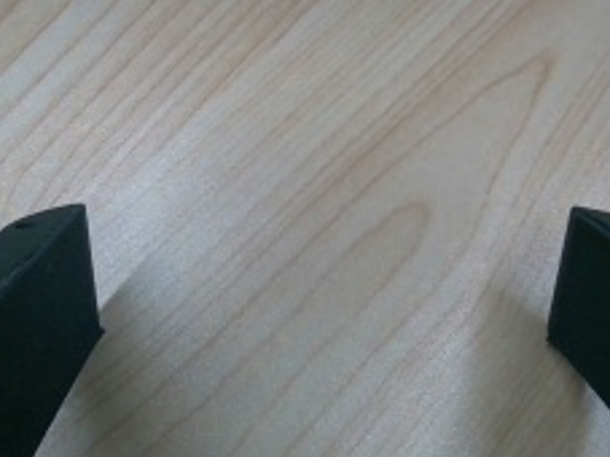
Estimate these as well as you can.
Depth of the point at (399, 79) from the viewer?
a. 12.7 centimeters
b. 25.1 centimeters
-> a
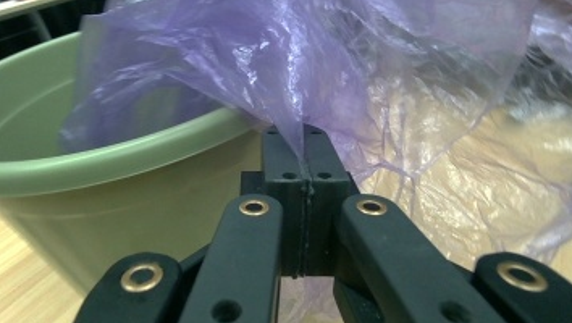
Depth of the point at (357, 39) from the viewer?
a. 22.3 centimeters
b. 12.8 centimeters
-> b
